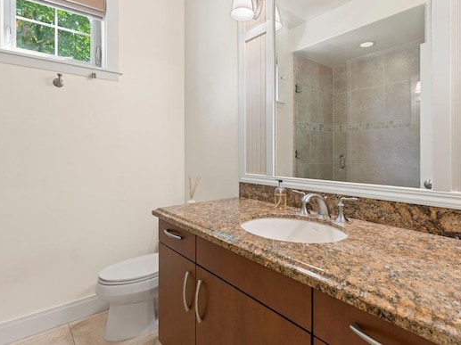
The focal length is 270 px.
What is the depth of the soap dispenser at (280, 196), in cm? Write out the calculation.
Opposite edges: (279, 179), (280, 209)
Actual size ≈ 15.7 cm
Size in pixels = √((280 - 279)² + (209 - 179)²) = 30 px
Depth = focal length × actual size / size in pixels = 270 × 15.7 / 30 = 141.3 cm
